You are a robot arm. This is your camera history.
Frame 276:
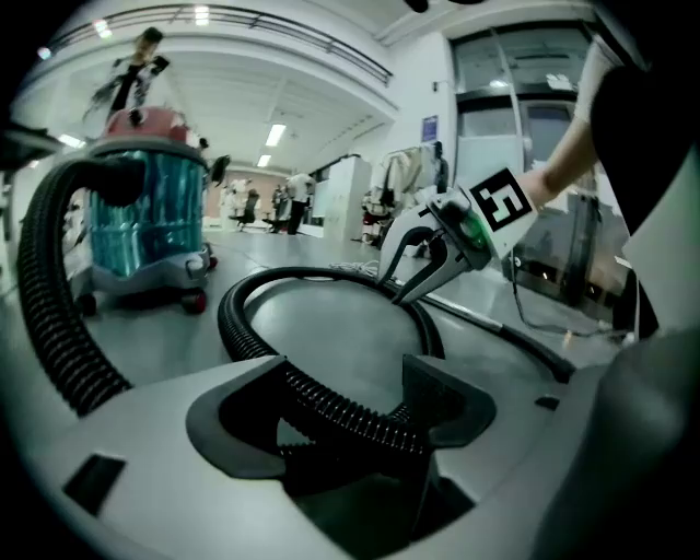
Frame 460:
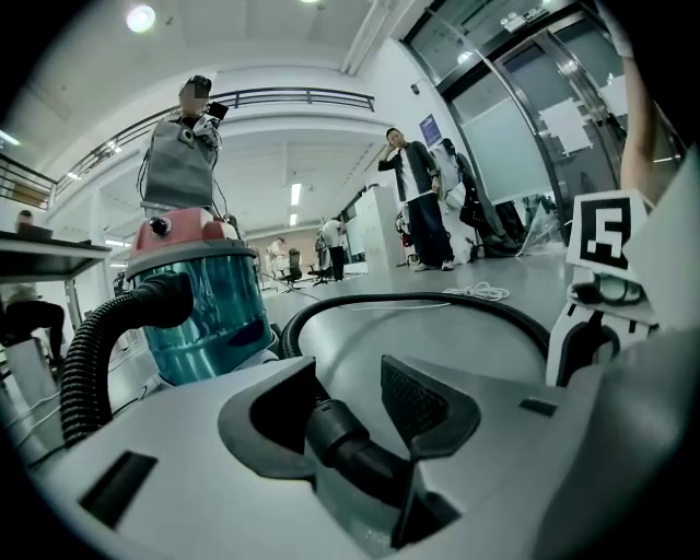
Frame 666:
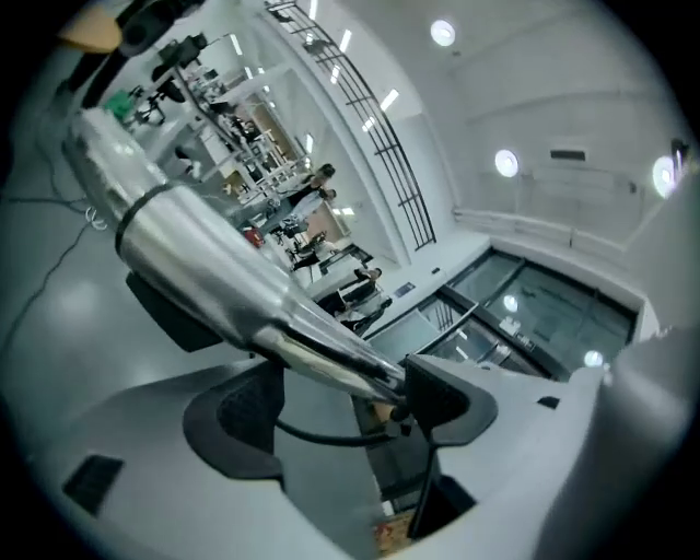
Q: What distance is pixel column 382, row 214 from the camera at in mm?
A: 3468
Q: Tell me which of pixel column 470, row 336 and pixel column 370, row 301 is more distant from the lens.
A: pixel column 370, row 301
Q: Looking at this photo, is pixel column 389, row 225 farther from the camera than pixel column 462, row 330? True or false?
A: True
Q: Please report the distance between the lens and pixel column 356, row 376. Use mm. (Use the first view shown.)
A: 209
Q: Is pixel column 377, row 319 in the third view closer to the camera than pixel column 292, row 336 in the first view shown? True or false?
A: False
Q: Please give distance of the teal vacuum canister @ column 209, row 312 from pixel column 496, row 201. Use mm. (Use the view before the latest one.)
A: 2768
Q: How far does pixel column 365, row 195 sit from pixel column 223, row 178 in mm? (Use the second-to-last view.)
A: 2813
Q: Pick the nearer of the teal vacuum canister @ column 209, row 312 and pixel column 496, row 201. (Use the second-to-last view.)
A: teal vacuum canister @ column 209, row 312
